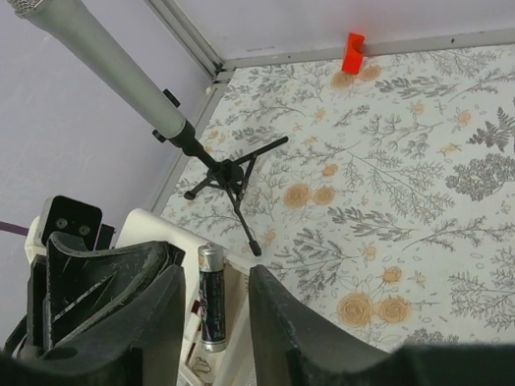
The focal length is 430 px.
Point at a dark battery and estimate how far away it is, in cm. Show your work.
Position in the image: (209, 252)
Endpoints: (211, 243), (213, 352)
Apparent span = √((213 − 211)² + (352 − 243)²) = 109 px
Actual span ≈ 4.1 cm
Distance = focal length × actual span / apparent span = 430 × 4.1 / 109 = 16.2 cm
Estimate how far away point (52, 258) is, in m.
0.264
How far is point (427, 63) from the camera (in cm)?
56.2
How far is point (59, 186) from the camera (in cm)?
69.8
